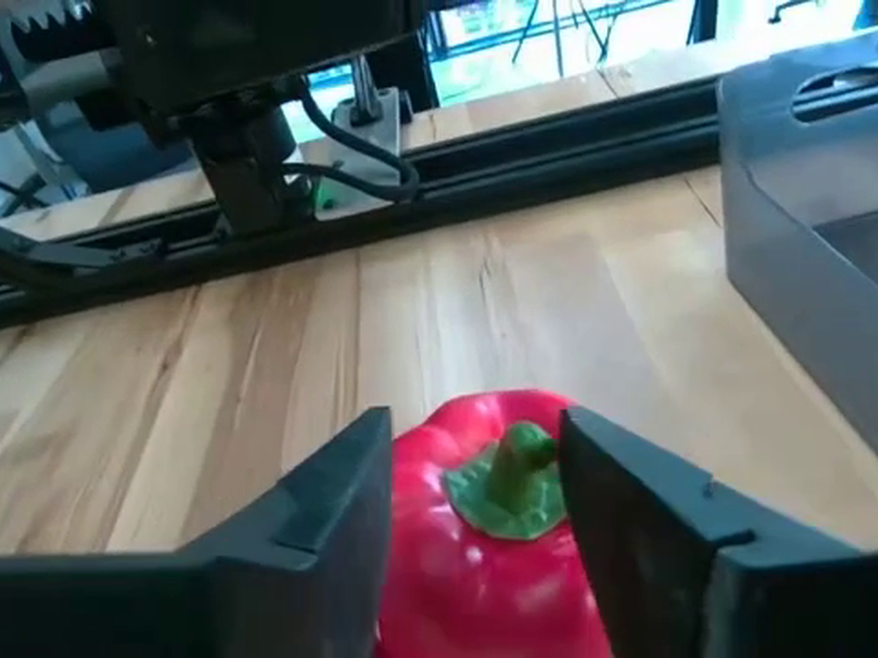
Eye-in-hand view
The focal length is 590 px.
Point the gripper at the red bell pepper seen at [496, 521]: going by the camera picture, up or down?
down
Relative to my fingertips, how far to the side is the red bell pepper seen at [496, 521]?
right by 0.2 centimetres
